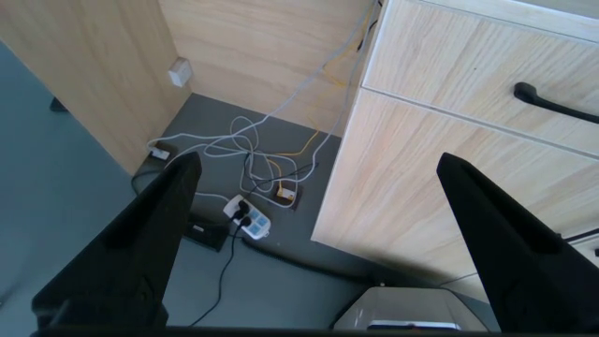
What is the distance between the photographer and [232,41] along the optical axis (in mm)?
968

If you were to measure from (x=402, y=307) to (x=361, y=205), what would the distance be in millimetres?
290

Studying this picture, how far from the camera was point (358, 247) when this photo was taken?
2.955 feet

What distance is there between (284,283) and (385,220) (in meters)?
0.420

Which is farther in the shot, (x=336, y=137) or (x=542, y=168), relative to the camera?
(x=336, y=137)

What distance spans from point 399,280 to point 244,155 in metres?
0.668

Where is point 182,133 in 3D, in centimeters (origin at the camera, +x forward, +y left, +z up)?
(115.4, 43.9, 14.6)

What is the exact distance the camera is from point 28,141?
111.3 cm

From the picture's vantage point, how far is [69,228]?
98.0 centimetres

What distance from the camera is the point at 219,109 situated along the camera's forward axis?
121.5 cm

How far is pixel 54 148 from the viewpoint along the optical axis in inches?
43.64

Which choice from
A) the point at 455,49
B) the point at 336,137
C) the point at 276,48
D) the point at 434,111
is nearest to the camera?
the point at 455,49

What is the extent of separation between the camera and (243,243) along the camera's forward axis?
3.276 ft

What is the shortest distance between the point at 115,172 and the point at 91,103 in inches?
12.61

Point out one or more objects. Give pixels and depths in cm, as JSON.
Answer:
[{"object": "power strip", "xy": [248, 220], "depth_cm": 101.2}]

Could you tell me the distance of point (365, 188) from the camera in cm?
61.3

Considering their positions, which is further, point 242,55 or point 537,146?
point 242,55

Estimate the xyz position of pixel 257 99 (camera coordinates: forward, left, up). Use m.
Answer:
(1.156, 0.160, 0.271)
